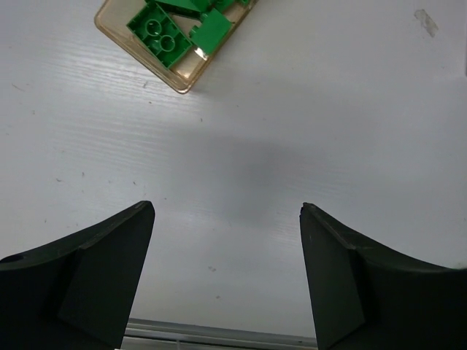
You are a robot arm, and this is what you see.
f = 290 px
The horizontal offset in the image from the tool tip to the tan container at pixel (182, 77) is 43 millimeters to the left.
Depth-wise, along the approach, the tan container at pixel (182, 77) lies in front of the fingers by 163 millimeters.
